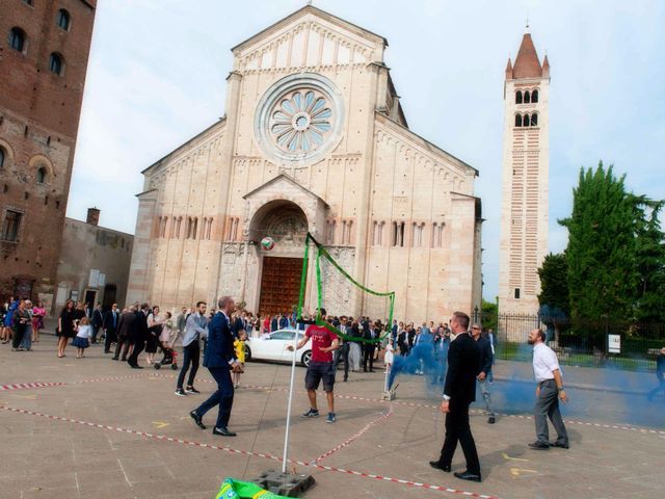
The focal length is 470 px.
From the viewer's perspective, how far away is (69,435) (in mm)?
5781

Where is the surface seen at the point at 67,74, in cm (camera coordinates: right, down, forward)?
(-1627, -1073, 2905)

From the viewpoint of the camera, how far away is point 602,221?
35156mm

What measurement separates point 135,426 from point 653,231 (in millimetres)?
42811

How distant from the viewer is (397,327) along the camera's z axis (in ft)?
64.9

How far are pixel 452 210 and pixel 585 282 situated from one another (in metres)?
18.2

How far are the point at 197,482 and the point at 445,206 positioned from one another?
1982cm

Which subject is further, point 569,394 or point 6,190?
point 6,190

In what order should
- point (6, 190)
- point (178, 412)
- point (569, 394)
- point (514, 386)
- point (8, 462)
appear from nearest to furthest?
1. point (8, 462)
2. point (178, 412)
3. point (514, 386)
4. point (569, 394)
5. point (6, 190)

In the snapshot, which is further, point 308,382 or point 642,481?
point 308,382

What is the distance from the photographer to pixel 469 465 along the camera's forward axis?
526 centimetres

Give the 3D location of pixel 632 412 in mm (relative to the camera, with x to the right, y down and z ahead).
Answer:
(6852, 3717, 10836)

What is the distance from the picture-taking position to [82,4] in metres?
30.3

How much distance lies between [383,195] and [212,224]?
30.8 ft

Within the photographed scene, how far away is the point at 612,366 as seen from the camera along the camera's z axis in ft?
60.9

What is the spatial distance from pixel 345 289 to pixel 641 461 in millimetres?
17254

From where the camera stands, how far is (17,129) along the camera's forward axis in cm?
2608

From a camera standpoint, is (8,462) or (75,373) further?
(75,373)

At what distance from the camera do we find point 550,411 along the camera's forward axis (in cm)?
724

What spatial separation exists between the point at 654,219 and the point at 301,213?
100 ft

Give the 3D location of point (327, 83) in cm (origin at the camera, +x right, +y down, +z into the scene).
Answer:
(-25, -903, 2584)

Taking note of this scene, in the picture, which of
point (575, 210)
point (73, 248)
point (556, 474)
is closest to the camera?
point (556, 474)

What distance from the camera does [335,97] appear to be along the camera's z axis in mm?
25625
